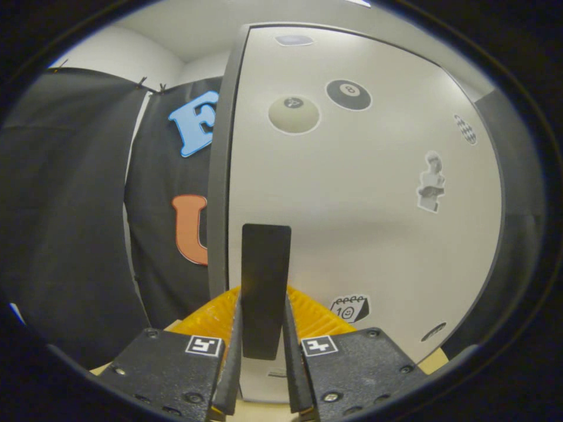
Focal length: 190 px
Prompt: Taking the shoe cabinet door located at x=359, y=199 as the reference, how far behind it is pixel x=172, y=160 in depth? Tell me briefly.
Response: Around 54.7 cm deeper.

Prompt: Which one is more in the foreground, pixel x=147, y=200 or pixel x=311, y=162? Answer in a sentence.
Response: Pixel x=311, y=162 is nearer.

Prompt: Does the gap between the lens and pixel x=337, y=229 exceed 11 cm?
Response: Yes

